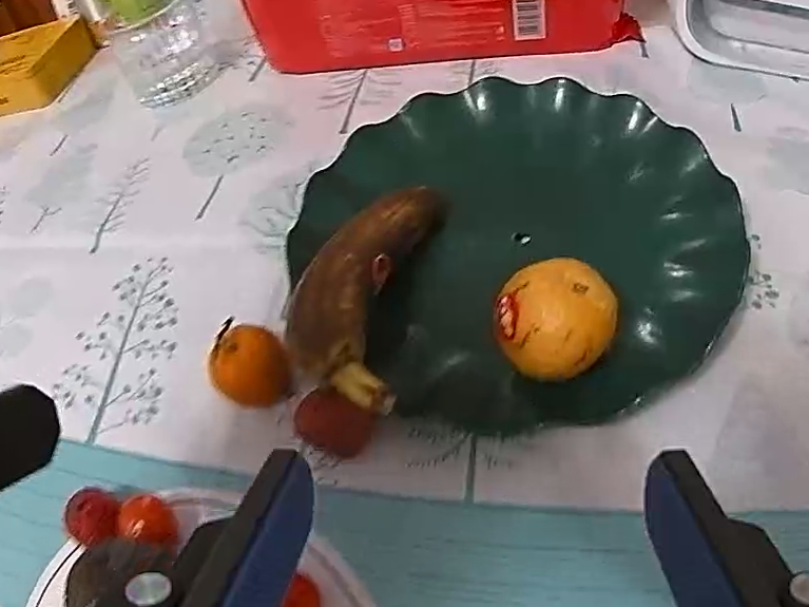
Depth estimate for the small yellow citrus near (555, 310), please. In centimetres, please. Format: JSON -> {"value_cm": 26.0}
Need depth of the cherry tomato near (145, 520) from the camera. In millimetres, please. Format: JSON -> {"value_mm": 251}
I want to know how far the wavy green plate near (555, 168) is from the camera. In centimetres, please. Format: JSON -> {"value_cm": 37.9}
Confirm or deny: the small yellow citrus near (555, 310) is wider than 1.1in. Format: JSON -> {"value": true}
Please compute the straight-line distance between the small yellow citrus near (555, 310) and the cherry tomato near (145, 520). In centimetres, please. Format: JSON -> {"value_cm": 20.6}
